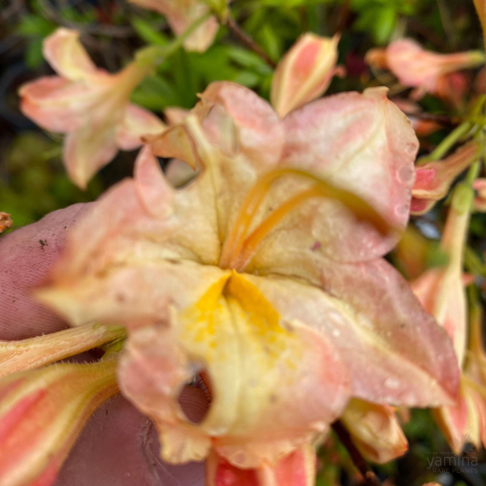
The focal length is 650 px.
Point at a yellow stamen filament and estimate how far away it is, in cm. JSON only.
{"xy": [256, 196], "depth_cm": 9.3}
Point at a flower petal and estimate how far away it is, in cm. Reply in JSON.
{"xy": [239, 375], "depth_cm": 8.2}
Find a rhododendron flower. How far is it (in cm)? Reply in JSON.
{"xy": [455, 323], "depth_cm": 13.9}
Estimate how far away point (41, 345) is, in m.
0.105
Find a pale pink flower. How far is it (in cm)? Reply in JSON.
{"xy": [263, 277], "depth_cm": 9.5}
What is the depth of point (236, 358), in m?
0.083
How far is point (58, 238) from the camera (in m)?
0.137
